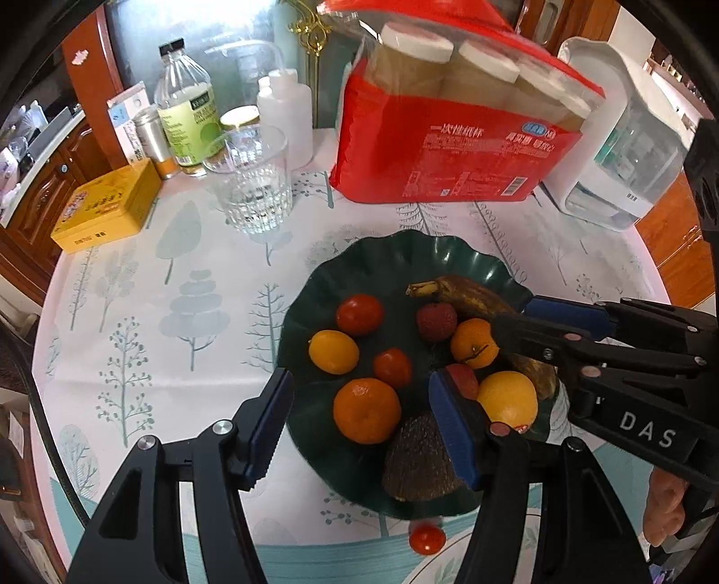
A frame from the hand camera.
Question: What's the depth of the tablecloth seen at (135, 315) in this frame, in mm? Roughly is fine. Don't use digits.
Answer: Two hundred seventeen millimetres

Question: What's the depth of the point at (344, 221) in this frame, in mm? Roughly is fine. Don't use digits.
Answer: Two hundred eighty-three millimetres

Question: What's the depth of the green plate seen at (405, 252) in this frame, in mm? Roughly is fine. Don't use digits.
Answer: Two hundred forty-eight millimetres

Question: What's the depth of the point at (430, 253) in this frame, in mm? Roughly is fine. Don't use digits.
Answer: Two hundred forty-nine millimetres

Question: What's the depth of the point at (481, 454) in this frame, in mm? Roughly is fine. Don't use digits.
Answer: Sixty-eight millimetres

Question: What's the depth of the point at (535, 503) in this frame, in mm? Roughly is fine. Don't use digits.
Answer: One hundred seventy-one millimetres

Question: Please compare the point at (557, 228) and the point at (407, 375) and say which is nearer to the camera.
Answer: The point at (407, 375)

